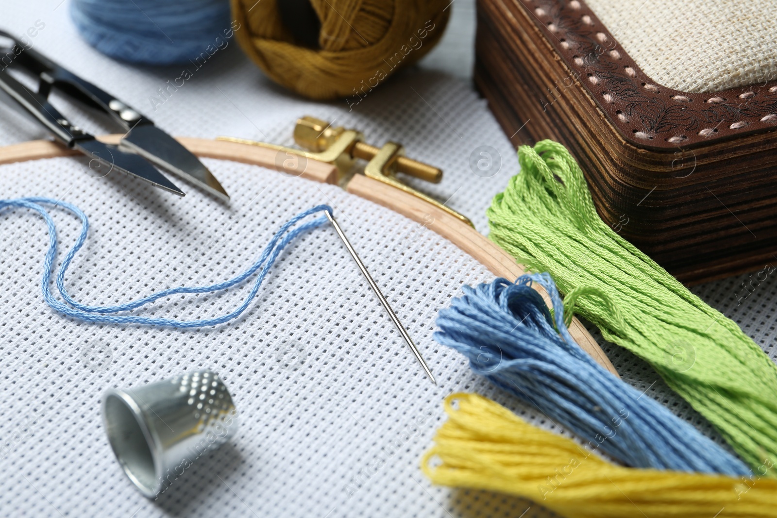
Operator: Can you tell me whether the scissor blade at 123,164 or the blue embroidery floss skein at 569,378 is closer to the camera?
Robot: Pretty sure it's the blue embroidery floss skein.
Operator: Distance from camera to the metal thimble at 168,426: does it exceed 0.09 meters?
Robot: Yes.
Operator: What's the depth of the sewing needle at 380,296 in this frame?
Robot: It's about 0.202 meters away.
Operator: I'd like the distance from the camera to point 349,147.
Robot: It's 0.237 meters away.
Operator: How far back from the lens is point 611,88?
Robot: It's about 0.205 meters away.
